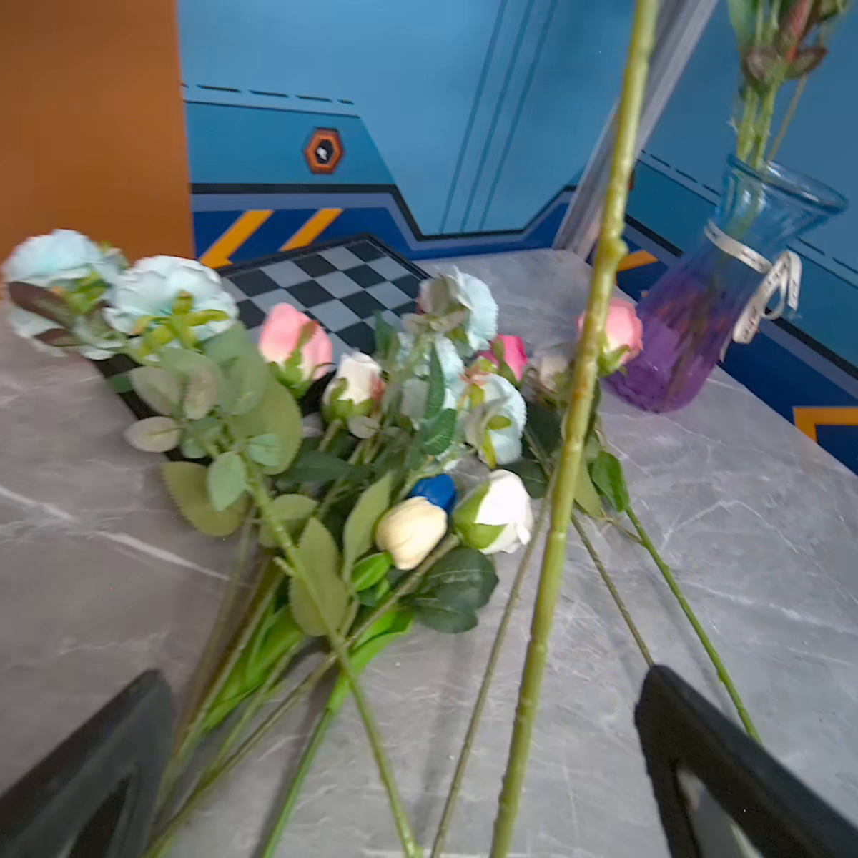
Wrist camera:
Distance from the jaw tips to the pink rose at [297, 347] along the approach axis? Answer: 24.9 cm
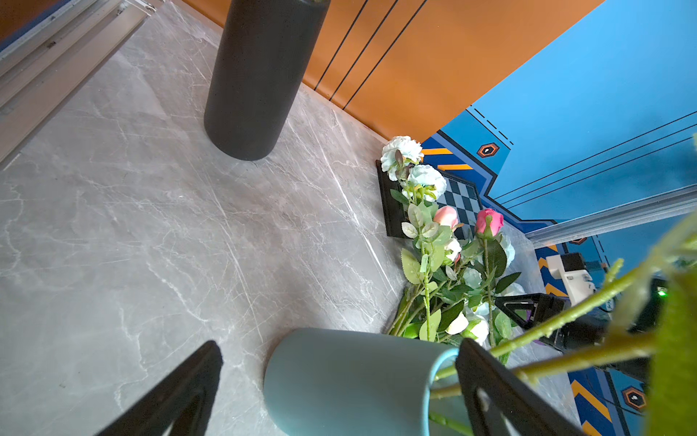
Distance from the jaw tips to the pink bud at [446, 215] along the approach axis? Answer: 33.0 cm
